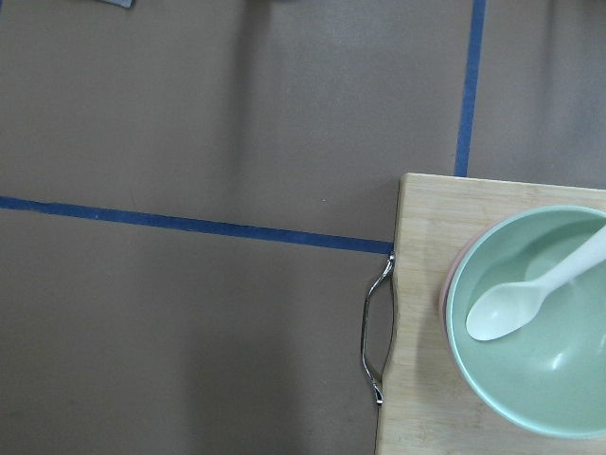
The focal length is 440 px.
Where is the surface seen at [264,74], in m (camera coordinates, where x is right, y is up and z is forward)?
(-0.032, 0.124, 0.358)

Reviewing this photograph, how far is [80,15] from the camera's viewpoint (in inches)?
14.41

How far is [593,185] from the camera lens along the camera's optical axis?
13.57 inches

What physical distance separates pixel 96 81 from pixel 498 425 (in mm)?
419

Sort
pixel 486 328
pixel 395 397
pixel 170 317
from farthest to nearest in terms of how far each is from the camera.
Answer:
1. pixel 170 317
2. pixel 395 397
3. pixel 486 328

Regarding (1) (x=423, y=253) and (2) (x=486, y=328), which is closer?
(2) (x=486, y=328)

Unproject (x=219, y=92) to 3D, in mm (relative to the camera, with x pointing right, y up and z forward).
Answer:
(-70, 109, 359)

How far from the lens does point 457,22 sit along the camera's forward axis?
0.354m

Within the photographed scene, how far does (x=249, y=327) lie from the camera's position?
351mm

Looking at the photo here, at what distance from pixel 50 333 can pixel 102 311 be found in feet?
0.154

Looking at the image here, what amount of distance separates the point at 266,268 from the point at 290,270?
19 mm

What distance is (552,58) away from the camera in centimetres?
35.0

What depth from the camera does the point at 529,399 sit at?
11.14 inches

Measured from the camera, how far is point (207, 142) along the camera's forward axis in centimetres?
35.8

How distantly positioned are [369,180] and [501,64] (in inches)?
5.54

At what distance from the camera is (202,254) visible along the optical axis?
35.4cm

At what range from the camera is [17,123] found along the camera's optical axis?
1.196 ft

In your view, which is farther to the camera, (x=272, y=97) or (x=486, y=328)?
(x=272, y=97)

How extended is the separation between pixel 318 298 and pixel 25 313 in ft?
0.791

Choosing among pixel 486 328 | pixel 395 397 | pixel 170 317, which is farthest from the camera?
pixel 170 317

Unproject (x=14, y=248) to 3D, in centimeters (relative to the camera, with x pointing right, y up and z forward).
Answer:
(-23.9, -1.9, 36.0)

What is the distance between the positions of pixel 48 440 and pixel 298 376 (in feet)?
0.690

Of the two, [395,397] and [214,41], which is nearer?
[395,397]
